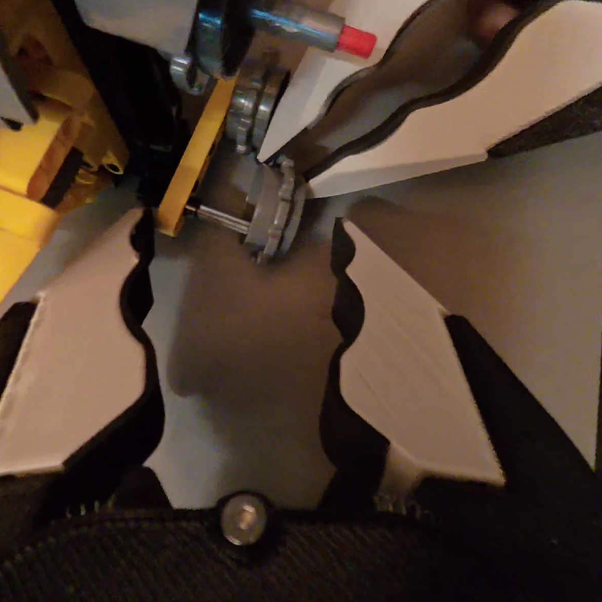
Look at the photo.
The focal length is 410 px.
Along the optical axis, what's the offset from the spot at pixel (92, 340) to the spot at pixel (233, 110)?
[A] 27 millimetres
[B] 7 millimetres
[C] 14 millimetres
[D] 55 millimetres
D
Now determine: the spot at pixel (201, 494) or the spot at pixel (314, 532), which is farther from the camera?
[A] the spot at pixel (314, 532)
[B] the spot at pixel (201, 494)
B
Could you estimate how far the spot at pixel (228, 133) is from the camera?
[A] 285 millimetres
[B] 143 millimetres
B
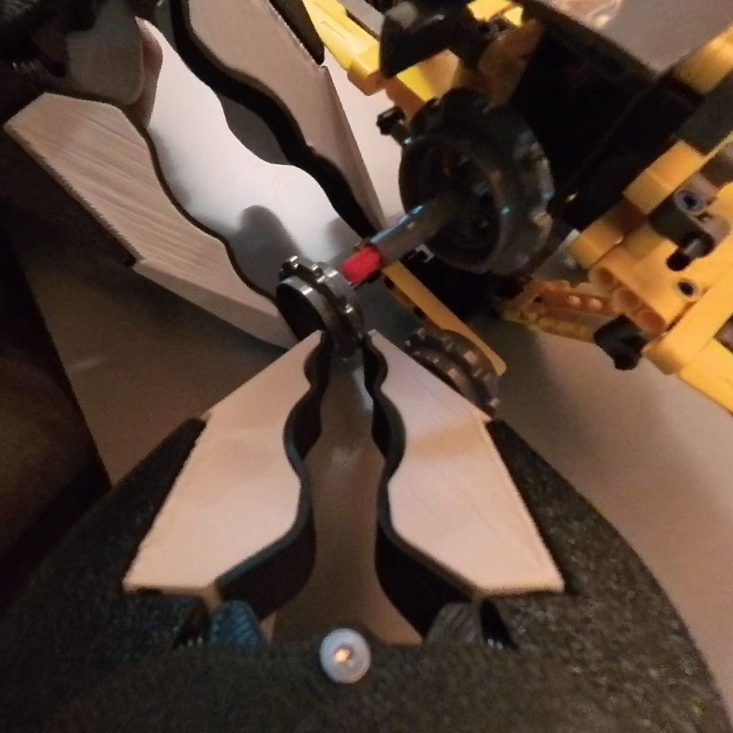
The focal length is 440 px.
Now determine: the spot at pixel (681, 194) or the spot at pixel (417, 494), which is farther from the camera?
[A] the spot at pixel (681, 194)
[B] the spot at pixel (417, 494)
A
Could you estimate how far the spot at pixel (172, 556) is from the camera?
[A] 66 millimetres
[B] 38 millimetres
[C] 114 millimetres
A
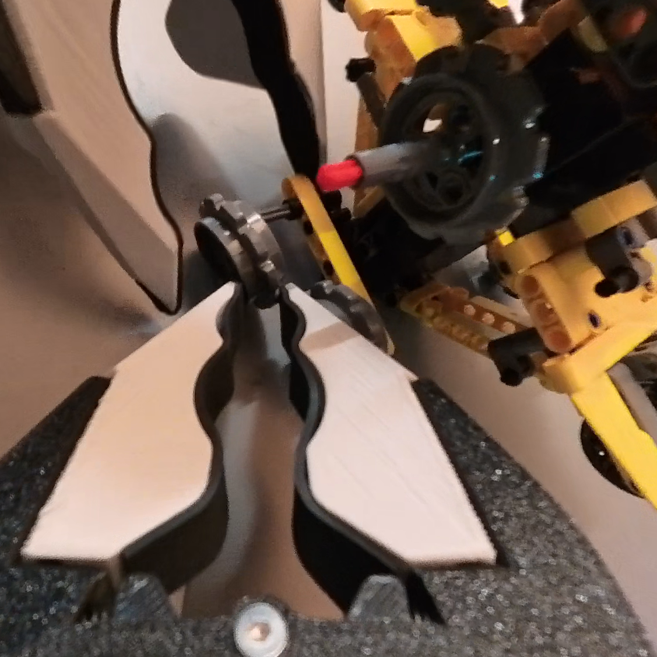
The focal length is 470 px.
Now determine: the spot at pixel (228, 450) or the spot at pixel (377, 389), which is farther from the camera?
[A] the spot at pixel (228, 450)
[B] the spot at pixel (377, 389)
A
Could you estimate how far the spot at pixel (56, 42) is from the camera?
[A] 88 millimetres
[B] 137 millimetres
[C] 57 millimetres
A
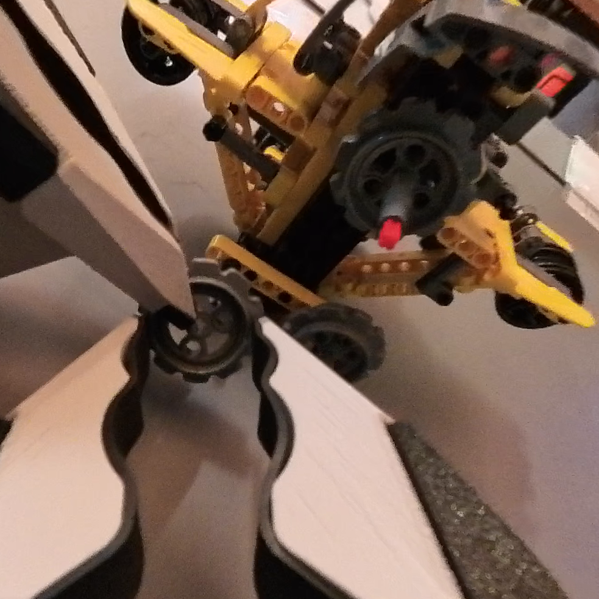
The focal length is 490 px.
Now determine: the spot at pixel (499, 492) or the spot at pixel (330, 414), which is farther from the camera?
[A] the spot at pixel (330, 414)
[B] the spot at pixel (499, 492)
B
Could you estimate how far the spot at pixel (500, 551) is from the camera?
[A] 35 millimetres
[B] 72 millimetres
B
